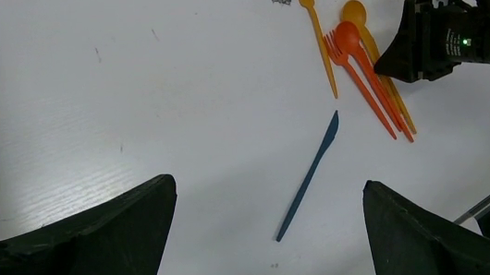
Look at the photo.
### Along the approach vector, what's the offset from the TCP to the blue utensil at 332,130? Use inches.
9.3

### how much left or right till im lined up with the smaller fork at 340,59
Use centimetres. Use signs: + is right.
+8.4

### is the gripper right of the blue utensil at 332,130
No.

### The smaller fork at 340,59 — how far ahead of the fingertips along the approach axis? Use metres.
0.324

